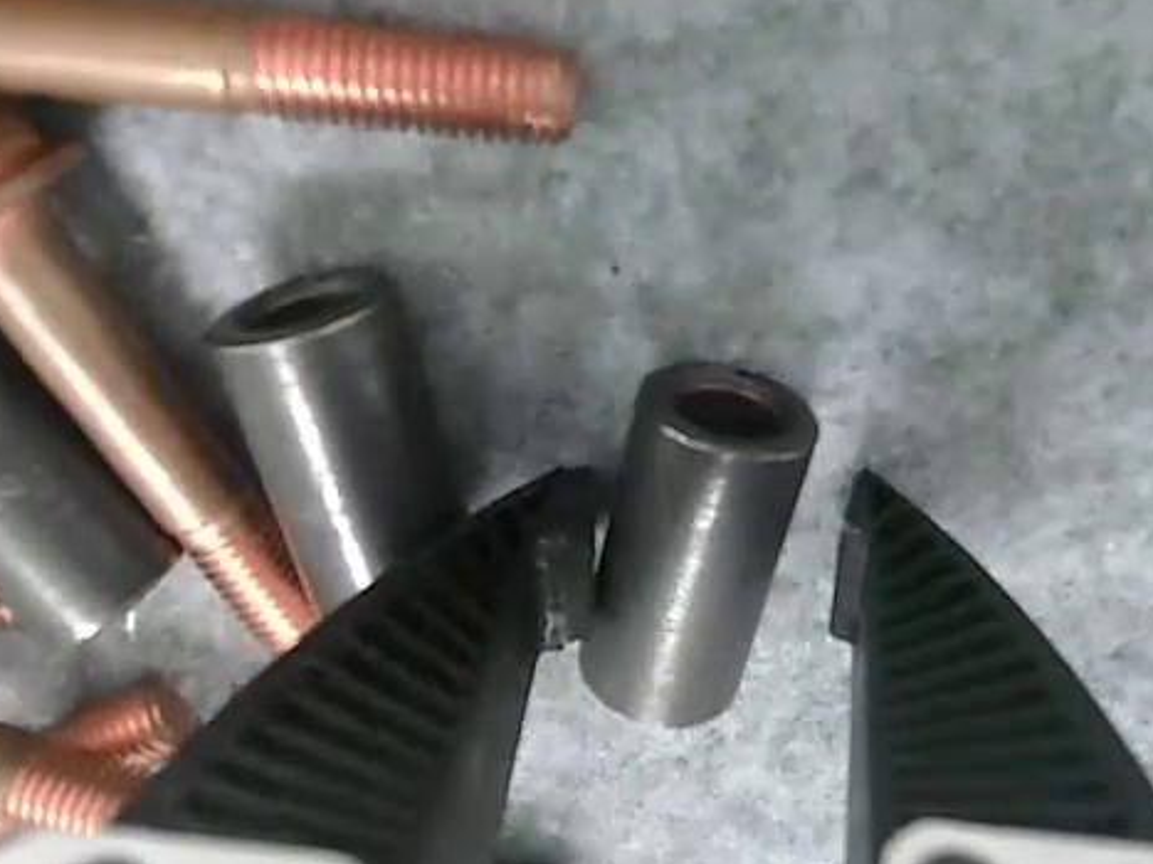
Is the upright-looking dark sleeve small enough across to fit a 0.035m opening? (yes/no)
Yes.
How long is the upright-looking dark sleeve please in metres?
0.038m.
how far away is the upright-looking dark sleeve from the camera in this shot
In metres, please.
0.102m.
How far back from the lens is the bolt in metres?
0.106m.
